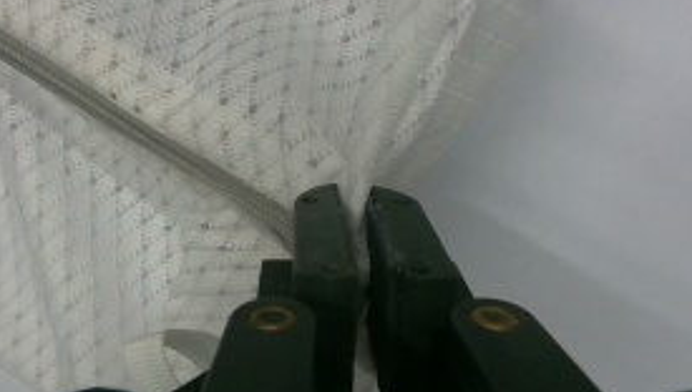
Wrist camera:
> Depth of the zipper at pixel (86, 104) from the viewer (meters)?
0.148 m.
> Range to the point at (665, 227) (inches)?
6.0 in.
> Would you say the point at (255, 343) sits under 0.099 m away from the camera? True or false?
True.
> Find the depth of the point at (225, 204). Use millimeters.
140 mm.
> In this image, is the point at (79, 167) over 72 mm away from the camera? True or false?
True.
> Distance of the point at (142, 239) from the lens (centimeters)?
14.0 cm.
